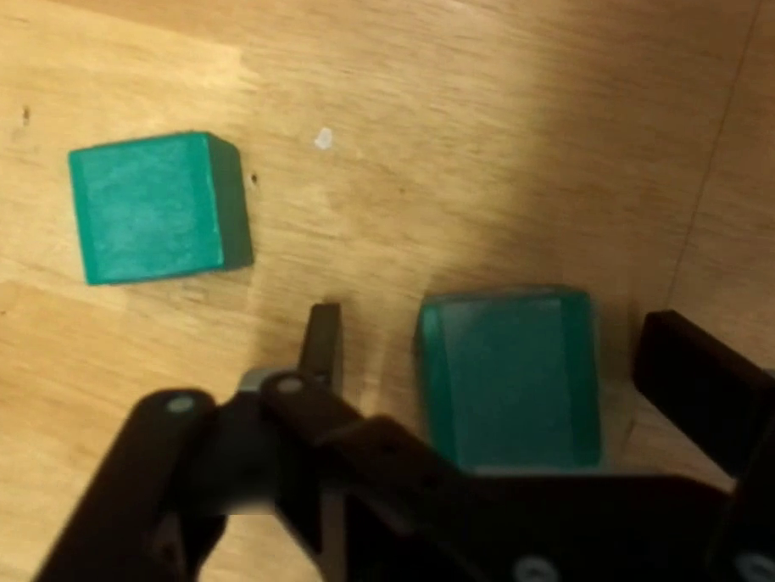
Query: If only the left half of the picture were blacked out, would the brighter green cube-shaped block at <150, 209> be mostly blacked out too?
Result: yes
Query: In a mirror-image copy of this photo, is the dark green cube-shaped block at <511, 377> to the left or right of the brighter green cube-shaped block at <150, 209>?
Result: left
